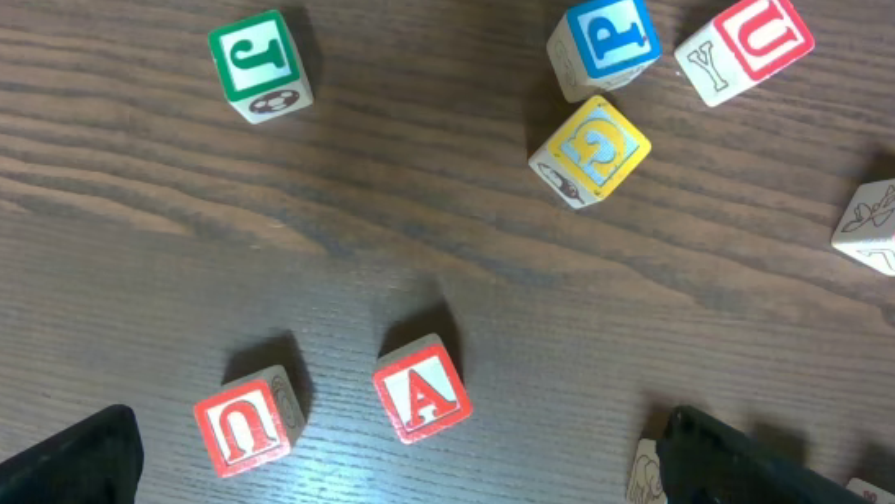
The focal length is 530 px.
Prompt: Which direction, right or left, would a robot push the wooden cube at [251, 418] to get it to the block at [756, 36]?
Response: right

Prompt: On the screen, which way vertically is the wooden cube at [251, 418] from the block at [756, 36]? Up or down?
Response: down

